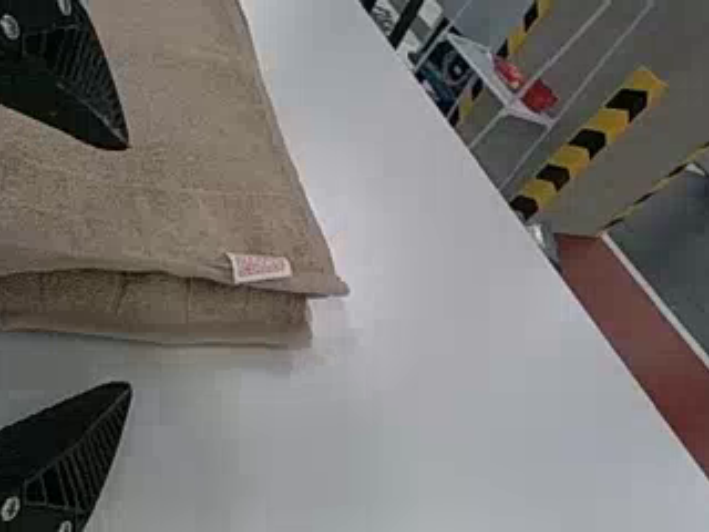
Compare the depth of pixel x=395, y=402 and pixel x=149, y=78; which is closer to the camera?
pixel x=395, y=402
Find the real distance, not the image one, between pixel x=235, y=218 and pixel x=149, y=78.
approx. 0.120m
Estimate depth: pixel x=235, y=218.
approx. 0.250m
